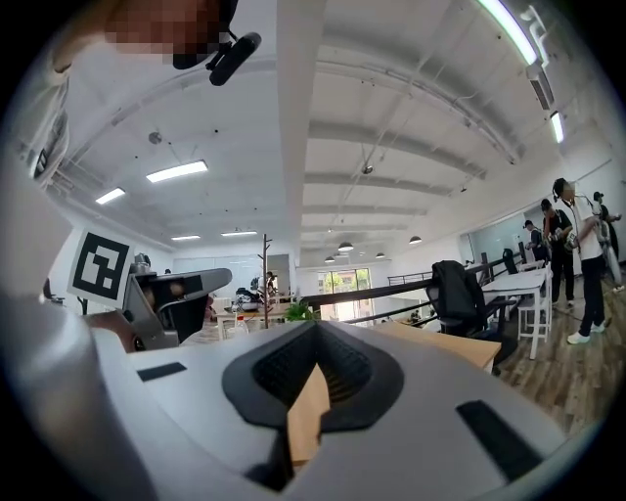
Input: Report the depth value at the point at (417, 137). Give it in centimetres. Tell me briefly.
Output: The point at (417, 137) is at a depth of 220.1 centimetres.
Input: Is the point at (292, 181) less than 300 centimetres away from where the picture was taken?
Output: yes
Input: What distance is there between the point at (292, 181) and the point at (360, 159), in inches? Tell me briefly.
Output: As the crow flies, the point at (292, 181) to the point at (360, 159) is 94.2 inches.
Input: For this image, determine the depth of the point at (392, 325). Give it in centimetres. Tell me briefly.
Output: From the viewpoint of this photo, the point at (392, 325) is 94.5 centimetres away.
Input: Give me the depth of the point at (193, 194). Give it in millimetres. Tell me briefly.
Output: The camera is separated from the point at (193, 194) by 3333 millimetres.
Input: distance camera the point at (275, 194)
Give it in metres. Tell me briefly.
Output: The distance between the lens and the point at (275, 194) is 4.019 metres.
